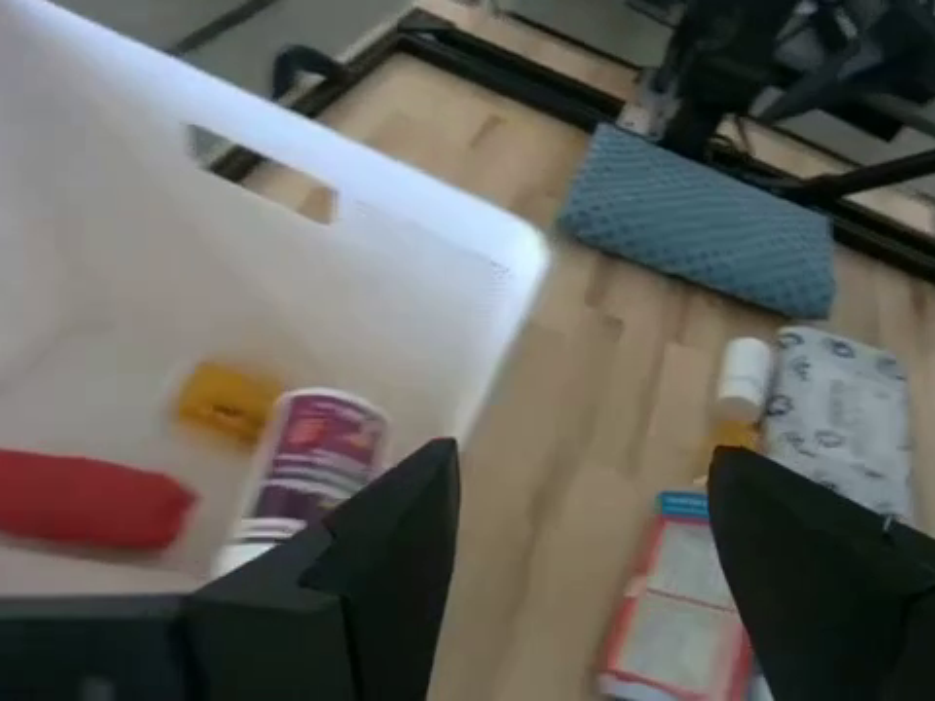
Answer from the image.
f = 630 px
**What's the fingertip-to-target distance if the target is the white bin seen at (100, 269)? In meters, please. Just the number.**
0.383

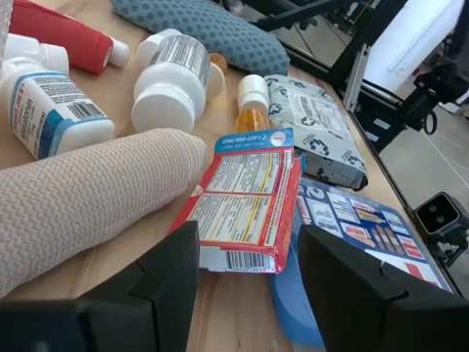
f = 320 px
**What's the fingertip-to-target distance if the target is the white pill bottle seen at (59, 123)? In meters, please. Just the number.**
0.141

